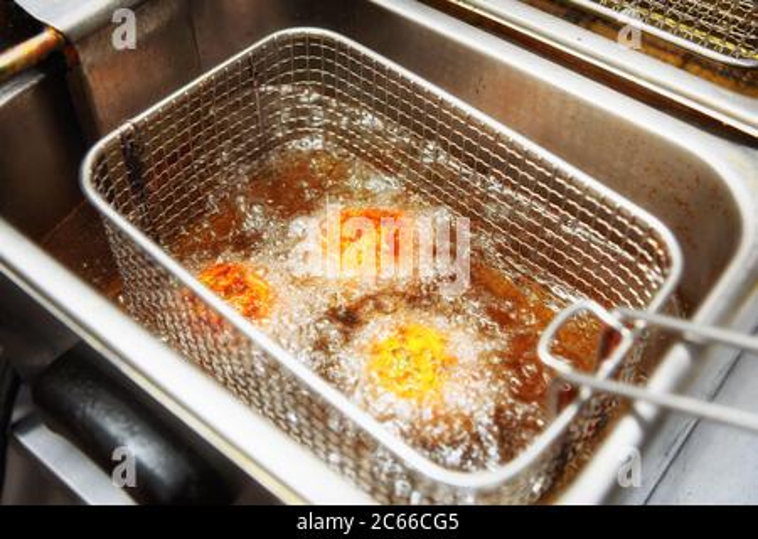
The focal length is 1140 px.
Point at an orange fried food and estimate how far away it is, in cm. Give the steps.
Position in the image: (411, 362)
Edges: (369, 369), (452, 356)
Apparent size = √((452 − 369)² + (369 − 356)²) = 84 px
True size ≈ 4.0 cm
Depth = focal length × true size ÷ apparent size = 1140 × 4.0 ÷ 84 = 54.3 cm
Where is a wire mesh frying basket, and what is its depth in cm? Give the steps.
Position in the image: (462, 181)
Edges: (103, 140), (634, 362)
Apparent size = √((634 − 103)² + (362 − 140)²) = 576 px
True size ≈ 28.1 cm
Depth = focal length × true size ÷ apparent size = 1140 × 28.1 ÷ 576 = 55.6 cm
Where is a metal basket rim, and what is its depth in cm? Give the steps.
Position in the image: (298, 366)
Edges: (101, 138), (581, 401)
Apparent size = √((581 − 101)² + (401 − 138)²) = 547 px
True size ≈ 20.2 cm
Depth = focal length × true size ÷ apparent size = 1140 × 20.2 ÷ 547 = 42.1 cm
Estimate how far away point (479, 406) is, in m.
0.543
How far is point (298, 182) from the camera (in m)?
0.632
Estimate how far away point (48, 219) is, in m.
0.593
